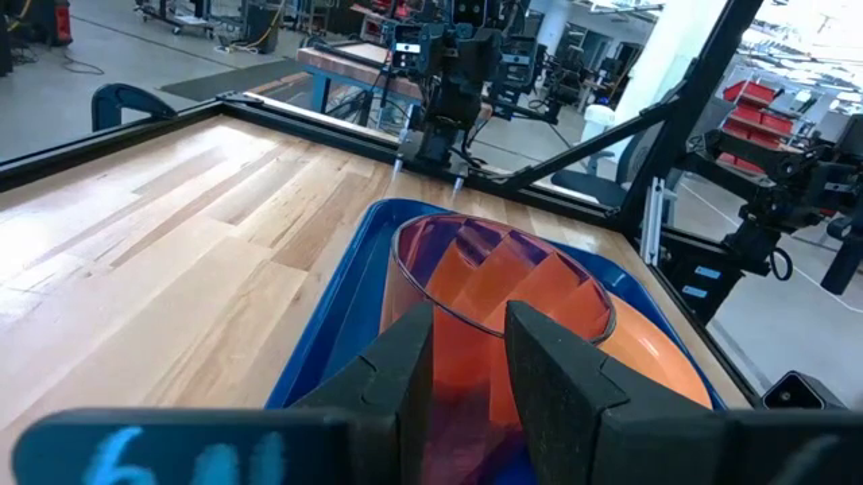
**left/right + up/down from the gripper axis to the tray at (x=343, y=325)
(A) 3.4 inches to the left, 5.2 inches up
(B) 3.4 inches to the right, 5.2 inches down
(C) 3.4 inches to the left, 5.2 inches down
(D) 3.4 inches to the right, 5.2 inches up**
(C)

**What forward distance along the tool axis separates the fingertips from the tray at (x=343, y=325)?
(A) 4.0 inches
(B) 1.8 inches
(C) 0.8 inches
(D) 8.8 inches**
(D)

